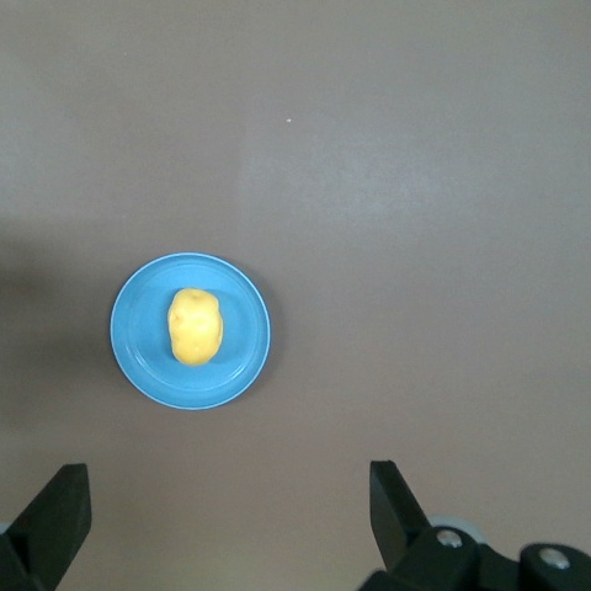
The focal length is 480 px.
**Question:** What forward advance puts the fingertips level with the yellow potato near 193,313? Measure in cm.
**Answer:** 39.0

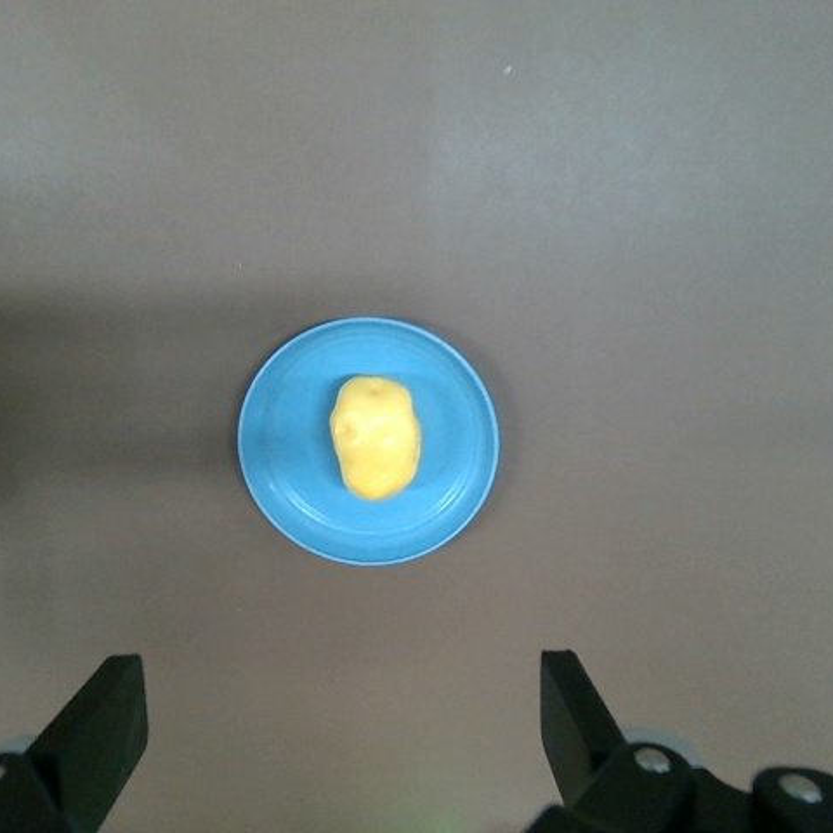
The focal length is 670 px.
**Question:** What forward advance puts the fingertips level with the plate near 285,446? Measure in cm.
**Answer:** 36.8

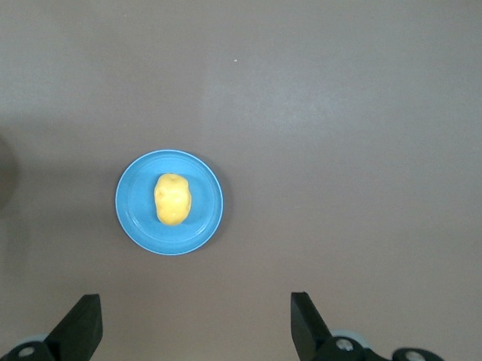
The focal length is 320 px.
**Question:** What forward advance puts the fingertips level with the yellow potato near 171,192? Measure in cm.
**Answer:** 39.2

